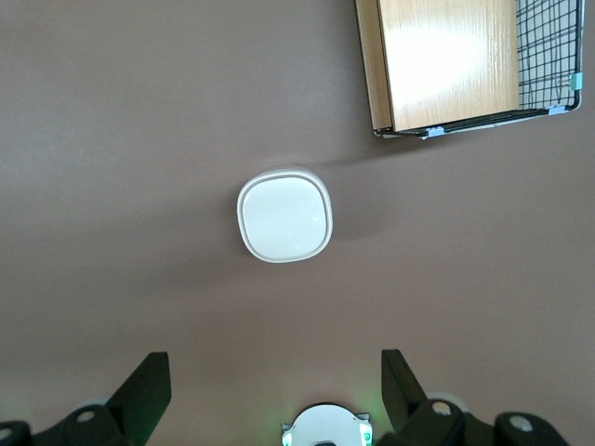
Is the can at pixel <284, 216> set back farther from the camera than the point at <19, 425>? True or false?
true

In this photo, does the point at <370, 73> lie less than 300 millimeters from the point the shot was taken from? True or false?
false

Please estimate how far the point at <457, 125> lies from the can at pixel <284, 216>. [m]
roughly 0.252 meters

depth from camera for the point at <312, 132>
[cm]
The point at <312, 132> sits about 60.8 centimeters away.

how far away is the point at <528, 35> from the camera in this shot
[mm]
500 millimeters.

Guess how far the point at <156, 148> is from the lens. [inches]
Approximately 24.3 inches.

